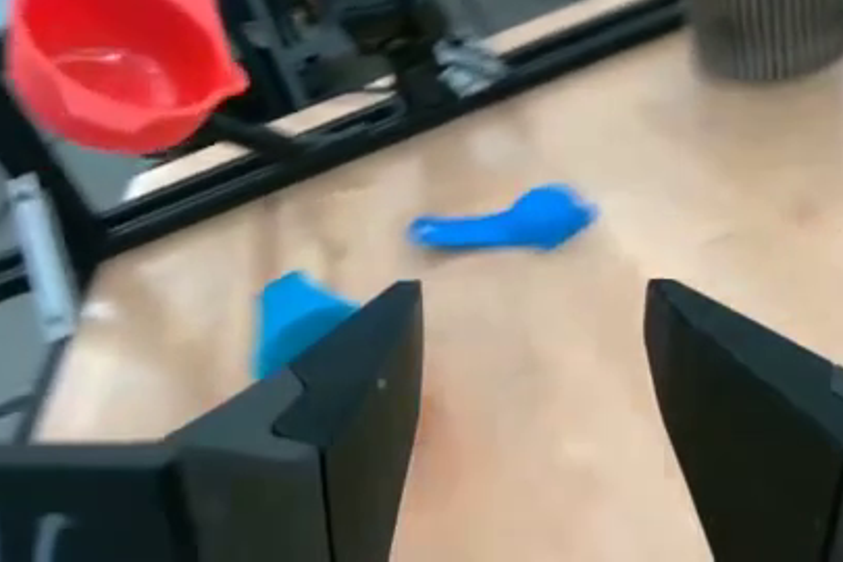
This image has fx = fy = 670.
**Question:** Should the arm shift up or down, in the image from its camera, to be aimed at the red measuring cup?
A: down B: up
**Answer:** B

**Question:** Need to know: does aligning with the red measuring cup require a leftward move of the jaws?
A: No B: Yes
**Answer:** B

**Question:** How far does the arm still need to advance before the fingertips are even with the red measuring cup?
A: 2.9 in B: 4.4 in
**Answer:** B

